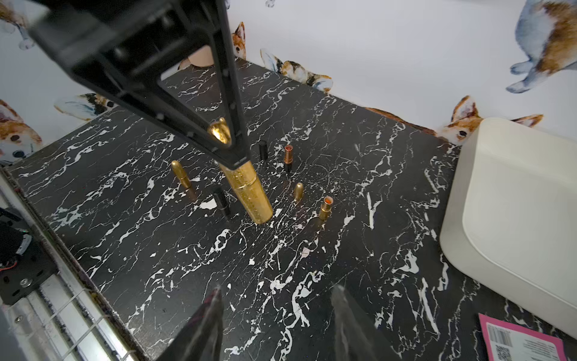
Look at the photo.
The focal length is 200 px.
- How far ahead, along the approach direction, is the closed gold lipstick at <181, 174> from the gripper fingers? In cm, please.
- Estimated 31.5 cm.
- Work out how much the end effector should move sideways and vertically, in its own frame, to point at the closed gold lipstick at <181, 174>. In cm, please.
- You'd move 20.6 cm left and 8.5 cm down.
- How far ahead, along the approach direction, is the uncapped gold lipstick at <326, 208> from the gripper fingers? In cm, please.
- Estimated 25.2 cm.
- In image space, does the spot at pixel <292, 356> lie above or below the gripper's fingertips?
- The spot at pixel <292, 356> appears below the gripper's fingertips in the image.
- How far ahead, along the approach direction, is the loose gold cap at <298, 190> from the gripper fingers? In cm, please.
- Estimated 30.3 cm.
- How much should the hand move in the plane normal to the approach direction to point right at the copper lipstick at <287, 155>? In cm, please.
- You'd move 1.3 cm right and 5.7 cm down.
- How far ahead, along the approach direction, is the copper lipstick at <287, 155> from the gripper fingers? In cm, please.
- Estimated 34.9 cm.
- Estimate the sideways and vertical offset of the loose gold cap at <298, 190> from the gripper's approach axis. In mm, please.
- Move the gripper 35 mm right and 112 mm down.
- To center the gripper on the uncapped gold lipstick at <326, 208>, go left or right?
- Right, judging by the image.
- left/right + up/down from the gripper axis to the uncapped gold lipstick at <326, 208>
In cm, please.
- Shift 8.3 cm right and 11.9 cm down.
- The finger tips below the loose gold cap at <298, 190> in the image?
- Yes.
